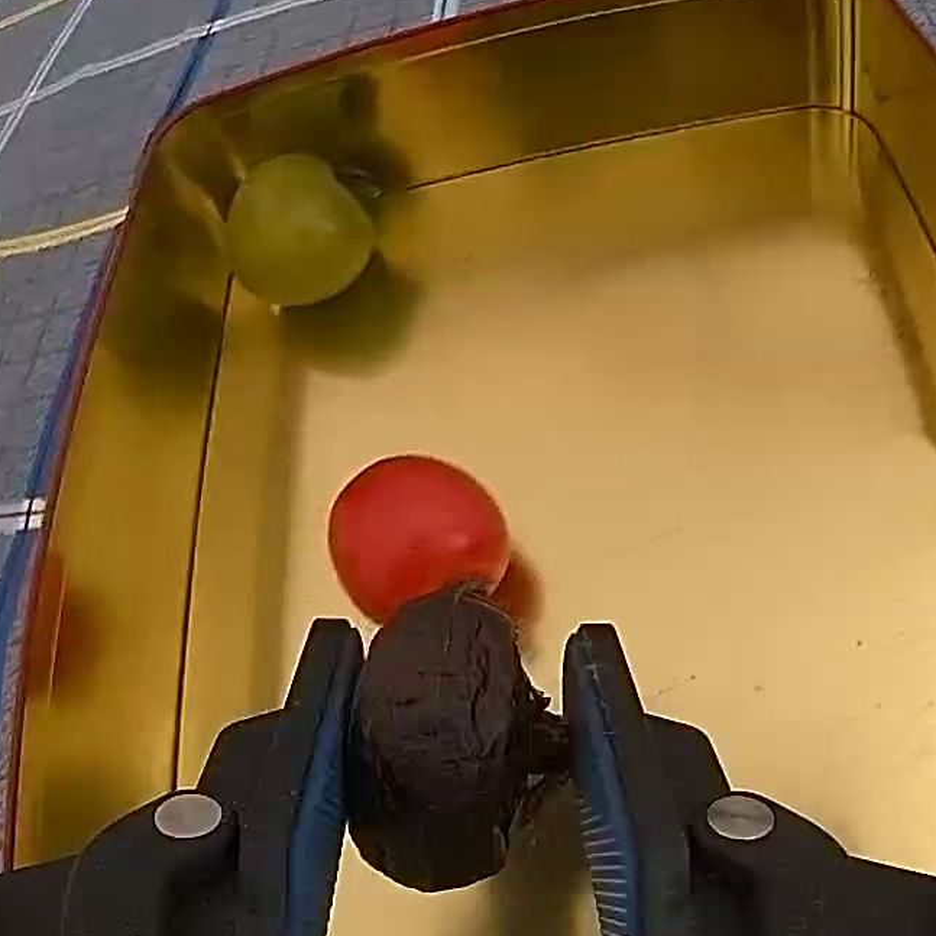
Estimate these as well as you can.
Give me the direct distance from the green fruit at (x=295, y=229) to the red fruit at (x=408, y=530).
8.7 cm
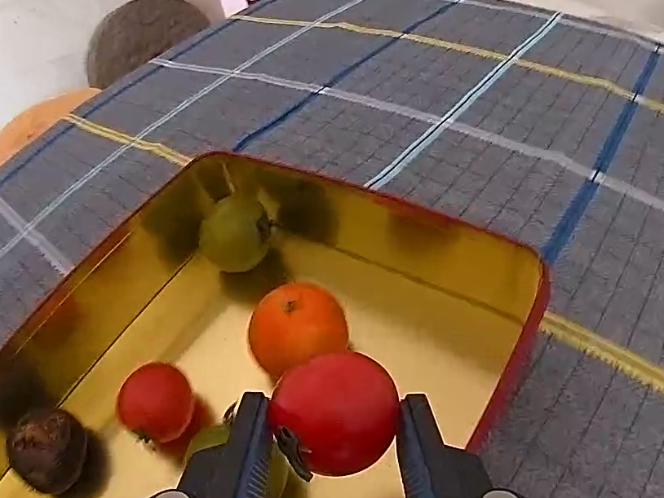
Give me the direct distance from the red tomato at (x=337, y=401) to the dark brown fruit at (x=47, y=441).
14.4 cm
